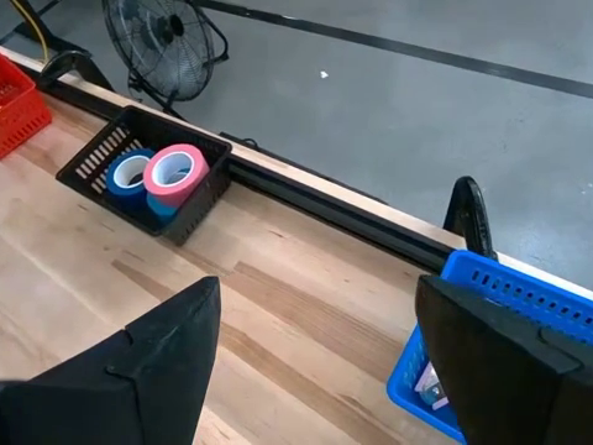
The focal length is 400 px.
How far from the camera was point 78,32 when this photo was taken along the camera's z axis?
2.29 metres

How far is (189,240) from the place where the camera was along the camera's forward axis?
1.290 ft

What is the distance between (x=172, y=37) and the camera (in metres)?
1.60

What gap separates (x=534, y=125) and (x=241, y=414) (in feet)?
5.08

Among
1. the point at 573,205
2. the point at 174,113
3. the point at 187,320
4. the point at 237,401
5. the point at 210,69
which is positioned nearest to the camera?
the point at 187,320

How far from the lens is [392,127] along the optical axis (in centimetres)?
156.4

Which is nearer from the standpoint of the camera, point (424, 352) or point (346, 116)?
point (424, 352)

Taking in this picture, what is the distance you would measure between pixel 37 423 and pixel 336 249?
0.33m

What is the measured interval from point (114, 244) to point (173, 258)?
7.3cm

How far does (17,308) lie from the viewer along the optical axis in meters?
0.39

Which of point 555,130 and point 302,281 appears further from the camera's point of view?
point 555,130

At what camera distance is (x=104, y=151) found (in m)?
0.43

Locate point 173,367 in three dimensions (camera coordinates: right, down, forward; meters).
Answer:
(-0.022, 0.026, 0.072)

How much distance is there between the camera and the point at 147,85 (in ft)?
4.97

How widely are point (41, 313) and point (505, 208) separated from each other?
1319 millimetres

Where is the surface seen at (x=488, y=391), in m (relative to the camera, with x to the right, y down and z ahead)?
(0.037, 0.032, 0.077)

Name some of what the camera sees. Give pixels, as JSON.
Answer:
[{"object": "blue bin", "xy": [526, 308]}]

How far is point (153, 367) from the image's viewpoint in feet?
0.21
